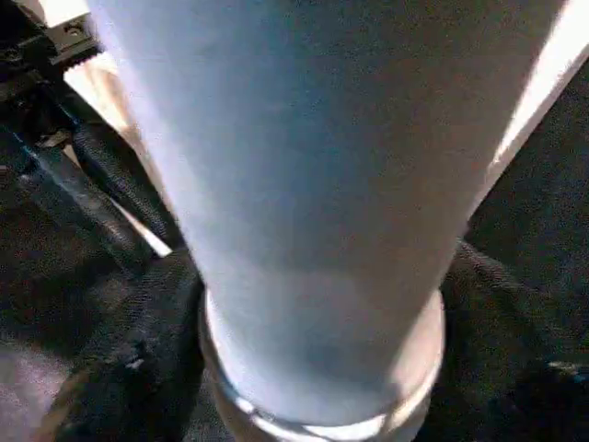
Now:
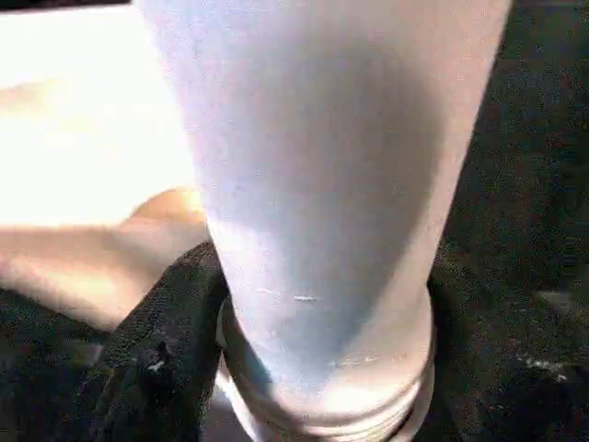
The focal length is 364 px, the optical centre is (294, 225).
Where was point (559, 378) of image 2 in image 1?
on the gripper
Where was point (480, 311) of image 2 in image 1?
on the gripper
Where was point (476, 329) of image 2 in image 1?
on the gripper
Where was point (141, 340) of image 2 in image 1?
on the gripper
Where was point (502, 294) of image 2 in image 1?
on the gripper
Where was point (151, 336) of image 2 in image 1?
on the gripper
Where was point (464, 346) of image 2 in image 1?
on the gripper
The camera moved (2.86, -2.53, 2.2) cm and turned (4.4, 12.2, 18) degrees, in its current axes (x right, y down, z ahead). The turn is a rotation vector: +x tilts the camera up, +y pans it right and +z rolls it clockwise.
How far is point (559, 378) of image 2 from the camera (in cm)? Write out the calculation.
Match in image 1: it moves with the camera, so can't triangulate
Depth by eye ≈ 5.5 cm
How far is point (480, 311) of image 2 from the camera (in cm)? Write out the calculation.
Match in image 1: it moves with the camera, so can't triangulate
Depth by eye ≈ 6.9 cm
